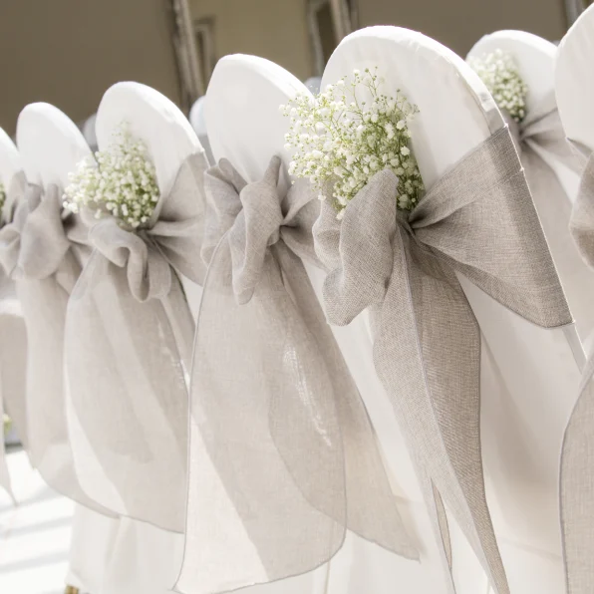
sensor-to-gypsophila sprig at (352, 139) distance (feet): 5.1
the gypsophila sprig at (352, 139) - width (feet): 0.6
